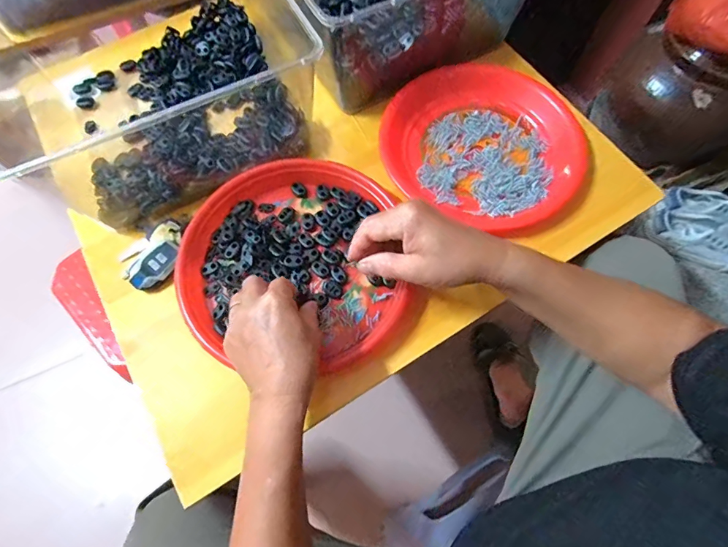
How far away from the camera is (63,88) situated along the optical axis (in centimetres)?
54.6

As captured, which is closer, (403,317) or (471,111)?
(403,317)

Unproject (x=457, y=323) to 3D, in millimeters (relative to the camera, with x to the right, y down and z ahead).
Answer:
(96, 51, 422)

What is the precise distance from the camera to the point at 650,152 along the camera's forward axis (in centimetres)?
94.5

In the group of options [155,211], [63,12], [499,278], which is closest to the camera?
[499,278]

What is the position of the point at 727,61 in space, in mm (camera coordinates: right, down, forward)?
(639, -373, 722)

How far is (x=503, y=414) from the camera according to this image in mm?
735

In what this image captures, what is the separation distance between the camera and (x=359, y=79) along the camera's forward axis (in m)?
0.491

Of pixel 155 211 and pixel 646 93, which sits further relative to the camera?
pixel 646 93

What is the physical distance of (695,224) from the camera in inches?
34.70

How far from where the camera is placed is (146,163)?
0.473 meters

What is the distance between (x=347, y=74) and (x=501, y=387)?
23.53 inches

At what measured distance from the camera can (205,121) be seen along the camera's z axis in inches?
20.34

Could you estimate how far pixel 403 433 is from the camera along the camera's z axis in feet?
2.799

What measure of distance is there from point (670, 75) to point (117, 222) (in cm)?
99.5

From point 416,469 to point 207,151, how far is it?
0.699 m

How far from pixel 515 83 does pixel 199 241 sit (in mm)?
430

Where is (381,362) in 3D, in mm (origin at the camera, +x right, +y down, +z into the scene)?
(18, 88, 405)

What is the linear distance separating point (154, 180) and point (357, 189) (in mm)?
225

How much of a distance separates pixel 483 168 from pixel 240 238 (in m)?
0.289

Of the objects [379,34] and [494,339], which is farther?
[494,339]

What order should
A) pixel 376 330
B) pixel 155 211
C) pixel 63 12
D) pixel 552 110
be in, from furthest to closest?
1. pixel 63 12
2. pixel 552 110
3. pixel 155 211
4. pixel 376 330

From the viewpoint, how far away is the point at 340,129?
512 millimetres
